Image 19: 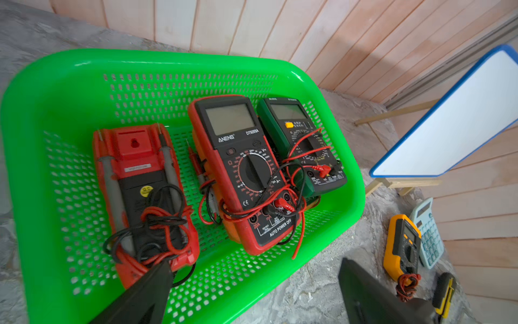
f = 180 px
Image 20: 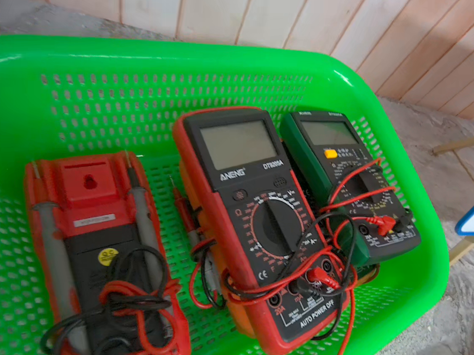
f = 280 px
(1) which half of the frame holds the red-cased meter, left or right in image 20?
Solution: left
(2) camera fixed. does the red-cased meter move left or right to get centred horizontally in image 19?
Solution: right
